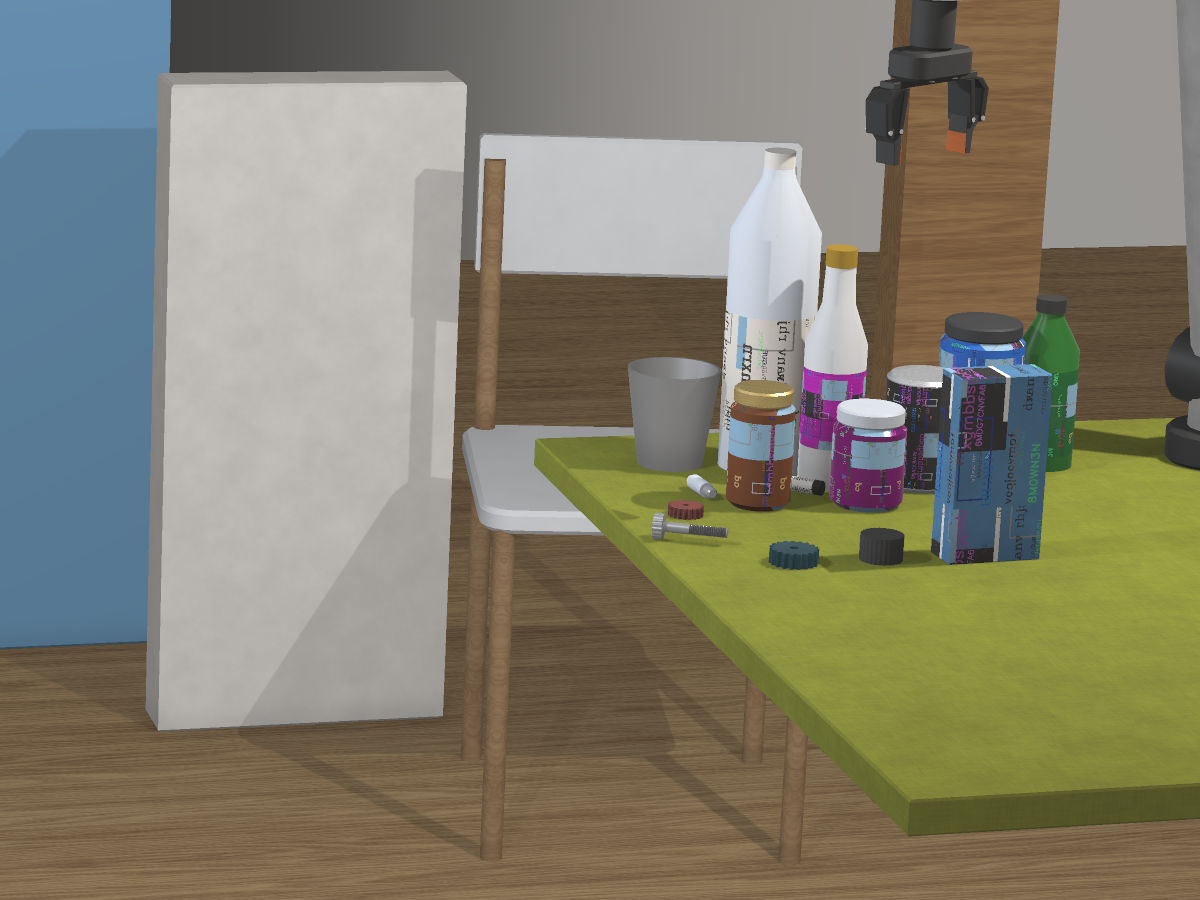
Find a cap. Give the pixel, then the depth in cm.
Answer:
(881, 546), 401.0 cm

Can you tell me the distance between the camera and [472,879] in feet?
18.174

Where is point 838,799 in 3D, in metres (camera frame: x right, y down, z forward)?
(0.315, 0.462, 5.888)

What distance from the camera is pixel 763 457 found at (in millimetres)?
4148

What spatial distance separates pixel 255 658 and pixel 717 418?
1900mm

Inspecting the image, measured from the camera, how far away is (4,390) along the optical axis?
20.474 feet

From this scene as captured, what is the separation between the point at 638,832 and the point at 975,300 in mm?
1265

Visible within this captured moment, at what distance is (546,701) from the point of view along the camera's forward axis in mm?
6228

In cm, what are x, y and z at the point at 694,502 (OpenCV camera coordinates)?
(8.8, 4.9, 415.1)

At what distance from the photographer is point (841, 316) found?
165.92 inches

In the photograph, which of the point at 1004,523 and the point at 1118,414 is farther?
the point at 1118,414

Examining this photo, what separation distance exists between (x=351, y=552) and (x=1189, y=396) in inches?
74.19

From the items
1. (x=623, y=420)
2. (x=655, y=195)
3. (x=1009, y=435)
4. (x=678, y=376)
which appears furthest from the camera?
(x=623, y=420)

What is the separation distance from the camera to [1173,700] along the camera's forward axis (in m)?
3.674

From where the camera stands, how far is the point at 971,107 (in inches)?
159.40

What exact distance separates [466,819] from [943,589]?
1893mm

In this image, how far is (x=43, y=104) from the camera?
6148mm

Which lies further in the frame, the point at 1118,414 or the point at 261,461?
the point at 1118,414
